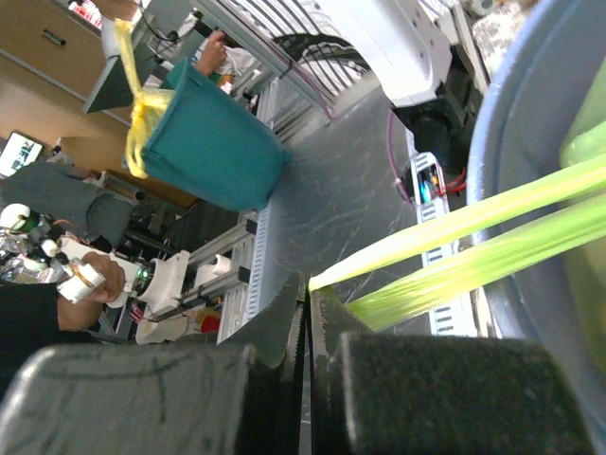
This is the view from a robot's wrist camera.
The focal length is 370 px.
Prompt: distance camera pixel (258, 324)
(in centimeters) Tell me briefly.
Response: About 9.0 cm from the camera.

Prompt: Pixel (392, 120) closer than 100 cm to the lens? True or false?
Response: True

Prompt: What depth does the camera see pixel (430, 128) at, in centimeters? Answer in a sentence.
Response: The depth is 38.8 cm.

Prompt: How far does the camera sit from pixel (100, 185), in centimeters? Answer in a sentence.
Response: That's 314.6 cm.

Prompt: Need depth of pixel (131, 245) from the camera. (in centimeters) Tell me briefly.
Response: Looks like 327.2 cm.

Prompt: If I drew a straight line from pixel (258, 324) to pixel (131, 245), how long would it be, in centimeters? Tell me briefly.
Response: About 353.5 cm.

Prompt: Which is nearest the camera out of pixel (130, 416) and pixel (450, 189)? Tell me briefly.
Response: Going with pixel (130, 416).

